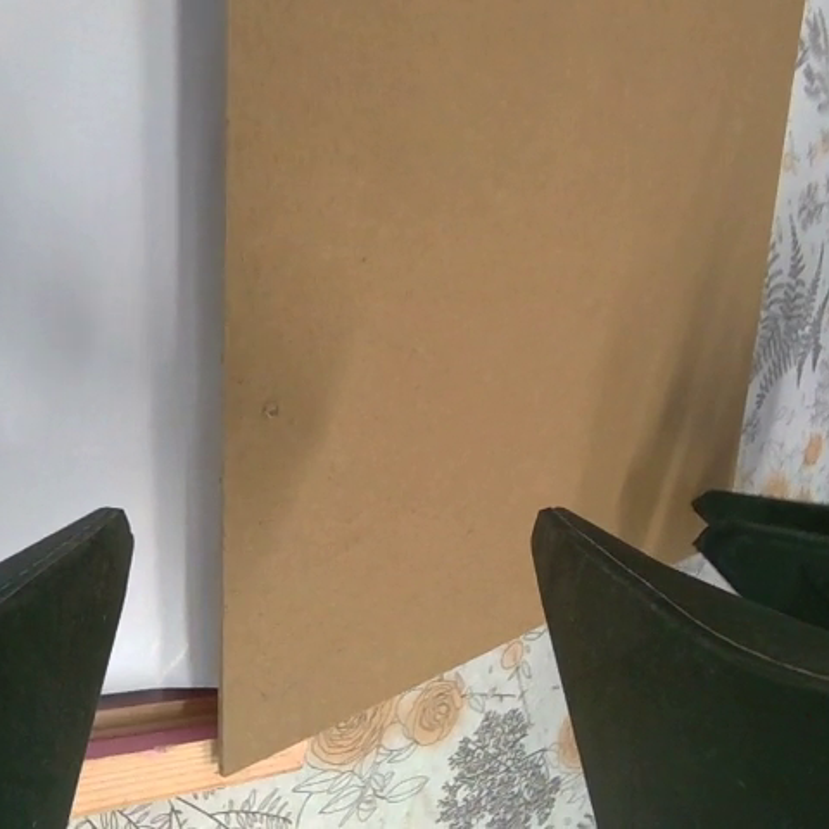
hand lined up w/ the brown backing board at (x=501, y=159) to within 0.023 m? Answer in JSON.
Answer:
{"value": false}
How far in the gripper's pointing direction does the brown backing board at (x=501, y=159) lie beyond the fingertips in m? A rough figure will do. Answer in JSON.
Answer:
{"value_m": 0.12}
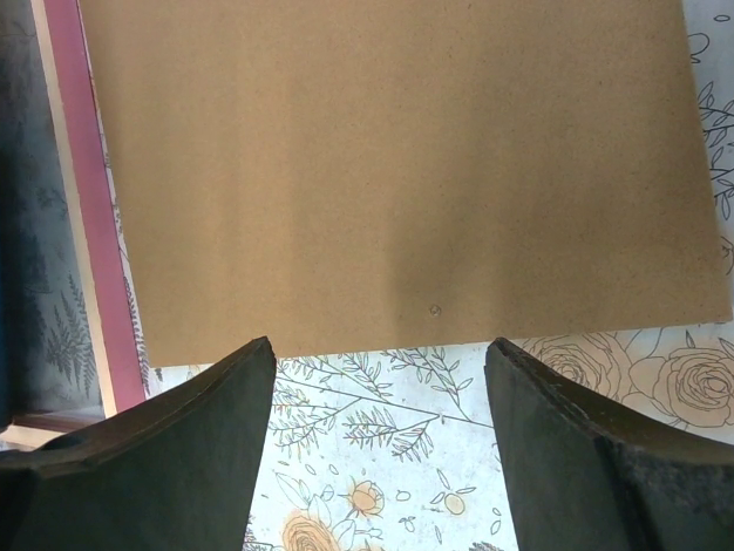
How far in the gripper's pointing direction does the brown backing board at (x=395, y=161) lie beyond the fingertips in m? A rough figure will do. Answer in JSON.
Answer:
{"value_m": 0.09}
